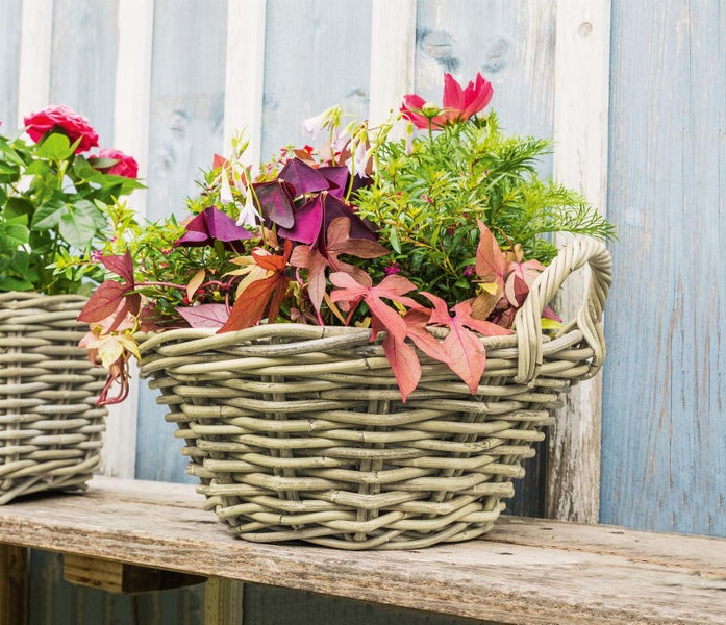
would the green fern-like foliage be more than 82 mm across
Yes
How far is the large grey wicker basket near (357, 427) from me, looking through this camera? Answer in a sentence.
It's roughly 907 mm from the lens.
